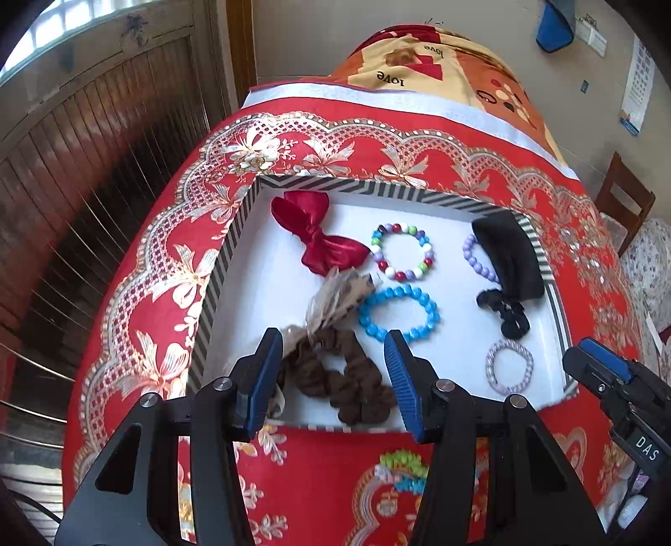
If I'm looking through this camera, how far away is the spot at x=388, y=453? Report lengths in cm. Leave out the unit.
15.6

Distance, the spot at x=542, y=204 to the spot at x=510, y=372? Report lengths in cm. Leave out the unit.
32.3

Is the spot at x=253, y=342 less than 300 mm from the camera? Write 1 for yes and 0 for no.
1

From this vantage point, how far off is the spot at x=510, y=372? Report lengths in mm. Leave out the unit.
186

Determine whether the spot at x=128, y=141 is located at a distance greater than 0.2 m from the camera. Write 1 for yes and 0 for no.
1

